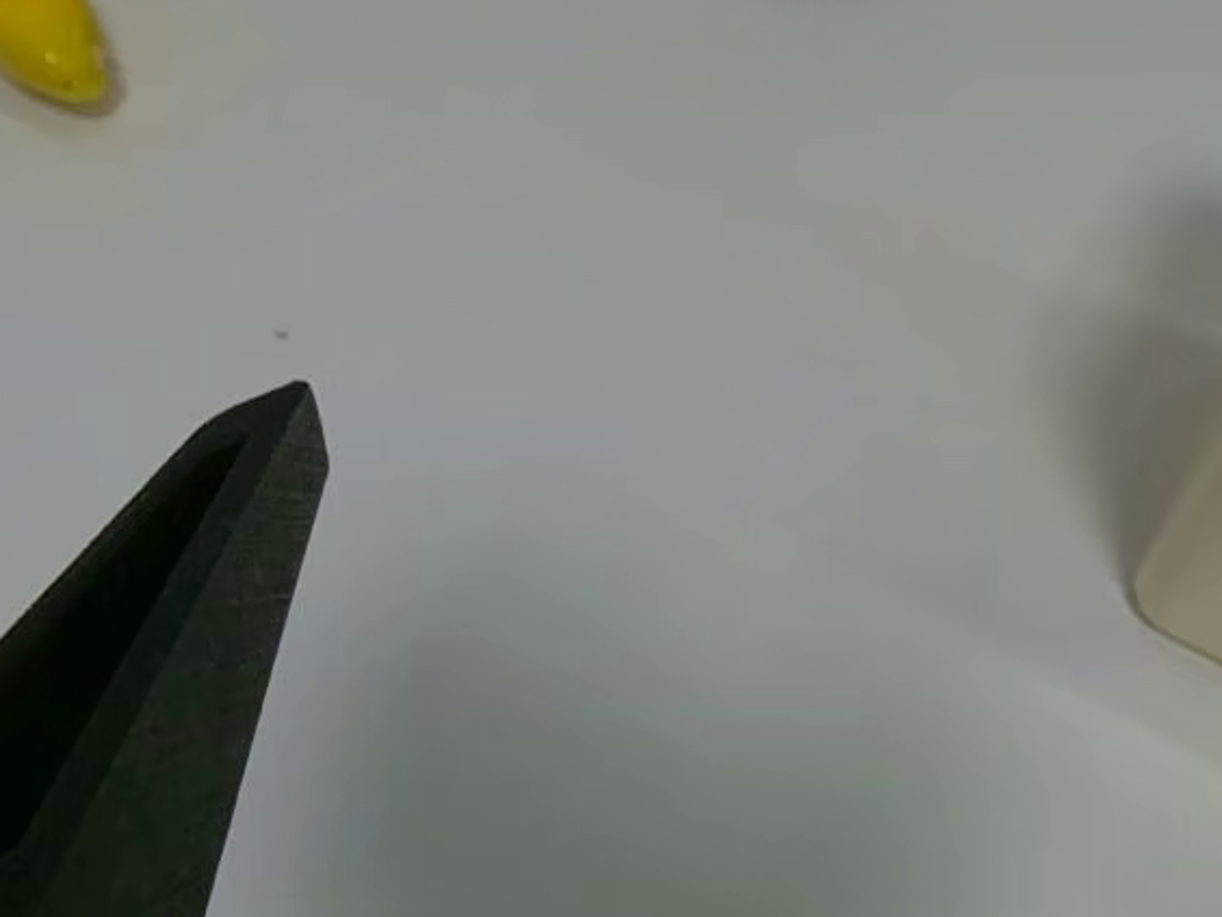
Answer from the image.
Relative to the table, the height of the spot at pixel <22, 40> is 2.5cm.
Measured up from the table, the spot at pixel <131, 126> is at 0.0cm.
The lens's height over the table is 28.4cm.
